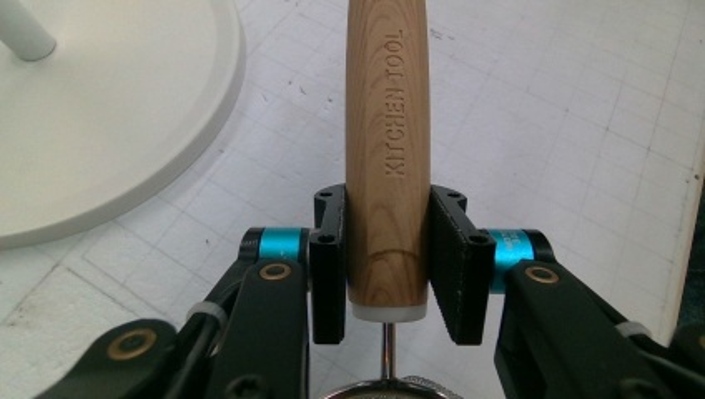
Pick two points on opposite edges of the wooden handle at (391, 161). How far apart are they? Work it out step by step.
Real size: about 2.3 cm
Edge pixels: (346, 161), (429, 161)
Size in the image = 429 - 346 = 83 px
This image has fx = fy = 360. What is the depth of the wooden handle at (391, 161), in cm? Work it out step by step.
Depth = focal length * real size / size in the image = 360 * 2.3 / 83 = 10.0 cm
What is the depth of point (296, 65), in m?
0.206
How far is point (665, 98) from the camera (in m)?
0.214
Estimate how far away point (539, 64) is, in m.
0.218
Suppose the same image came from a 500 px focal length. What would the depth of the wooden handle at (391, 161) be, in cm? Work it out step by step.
Depth = focal length * real size / size in the image = 500 * 2.3 / 83 = 13.9 cm
